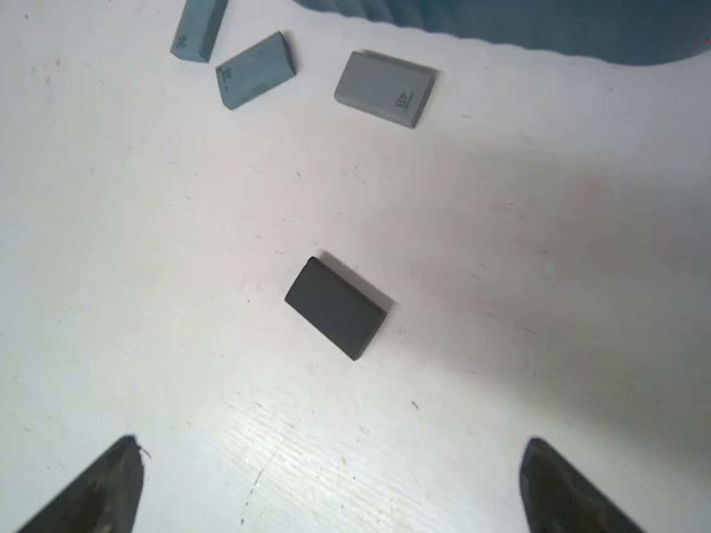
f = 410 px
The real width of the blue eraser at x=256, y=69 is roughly 2.7 cm.
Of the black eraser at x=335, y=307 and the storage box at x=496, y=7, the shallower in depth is the storage box.
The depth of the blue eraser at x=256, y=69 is 23.2 cm.
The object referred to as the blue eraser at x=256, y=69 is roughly 4.7 cm long.
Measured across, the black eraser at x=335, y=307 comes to 2.6 cm.
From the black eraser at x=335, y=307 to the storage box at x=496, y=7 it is 13.4 cm.
